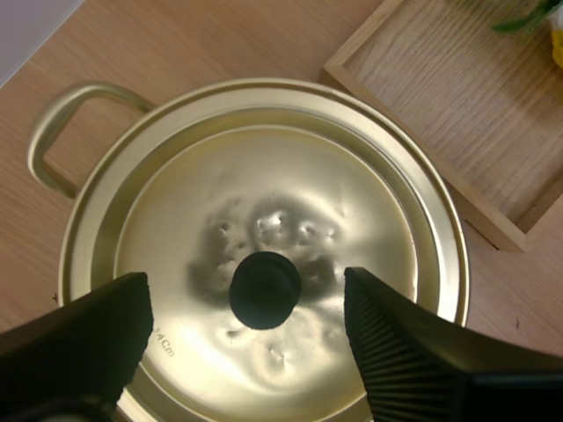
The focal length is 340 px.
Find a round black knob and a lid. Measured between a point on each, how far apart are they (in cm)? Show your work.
Round black knob: at (265, 290), depth ≈ 12.8 cm
Lid: at (288, 169), depth ≈ 14.6 cm
Gap in the image plane ≈ 4.8 cm
Depth gap = 14.6 − 12.8 = 1.8 cm
Distance = √(gap in the image plane² + depth gap²) = √(4.8² + 1.8²) = 5.1 cm
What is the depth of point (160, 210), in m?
0.145
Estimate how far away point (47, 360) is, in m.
0.068
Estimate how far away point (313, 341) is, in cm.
14.1
